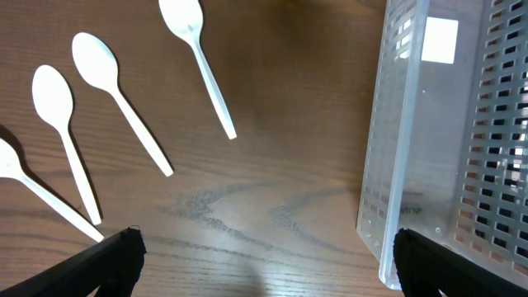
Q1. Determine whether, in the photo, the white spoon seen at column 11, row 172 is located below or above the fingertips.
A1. Above.

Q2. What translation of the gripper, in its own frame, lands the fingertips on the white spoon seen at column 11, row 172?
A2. Left by 25.4 centimetres, down by 6.6 centimetres, forward by 15.7 centimetres.

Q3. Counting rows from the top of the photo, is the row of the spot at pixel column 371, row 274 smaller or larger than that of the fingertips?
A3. Larger.

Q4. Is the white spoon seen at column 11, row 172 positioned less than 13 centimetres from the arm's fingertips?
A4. No.

